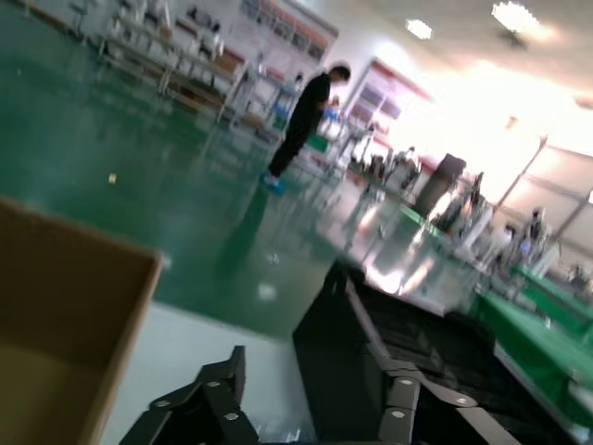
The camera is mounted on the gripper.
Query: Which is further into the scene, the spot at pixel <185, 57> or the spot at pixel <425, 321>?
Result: The spot at pixel <185, 57>.
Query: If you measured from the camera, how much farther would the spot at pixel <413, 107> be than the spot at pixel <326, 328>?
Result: About 6.56 m.
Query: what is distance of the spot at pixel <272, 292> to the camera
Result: About 2.42 m.
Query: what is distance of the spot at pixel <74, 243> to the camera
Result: About 0.33 m.
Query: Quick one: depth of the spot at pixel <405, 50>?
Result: About 6.94 m.
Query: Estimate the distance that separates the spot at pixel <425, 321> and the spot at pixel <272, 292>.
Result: About 1.85 m.
